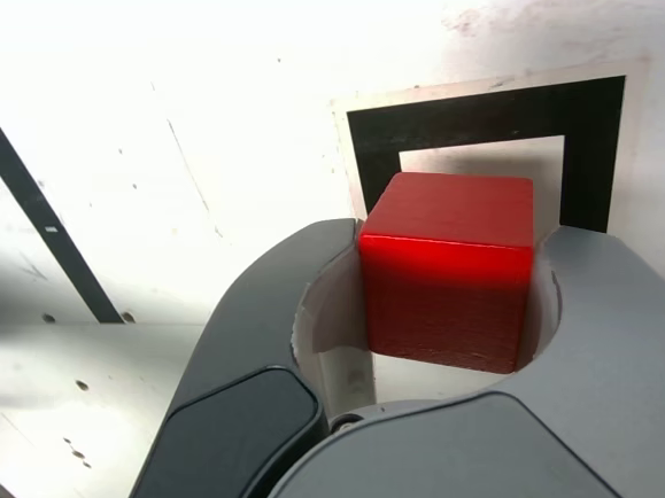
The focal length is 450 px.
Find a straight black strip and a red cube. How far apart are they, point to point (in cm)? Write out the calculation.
Straight black strip: at (46, 230), depth ≈ 24.6 cm
Red cube: at (447, 266), depth ≈ 10.5 cm
Difference across the image ≈ 19.6 cm
Depth difference = 24.6 − 10.5 = 14.1 cm
Total distance = √(difference across the image² + depth difference²) = √(19.6² + 14.1²) = 24.1 cm
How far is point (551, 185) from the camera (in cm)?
17.3
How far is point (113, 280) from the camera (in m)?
0.258
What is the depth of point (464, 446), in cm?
5.6
